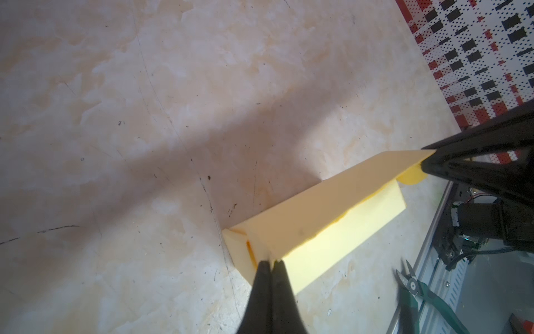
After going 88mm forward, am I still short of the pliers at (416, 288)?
yes
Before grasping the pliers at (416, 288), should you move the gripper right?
yes
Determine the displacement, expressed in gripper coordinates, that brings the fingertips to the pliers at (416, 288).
right by 237mm, down by 215mm, forward by 124mm
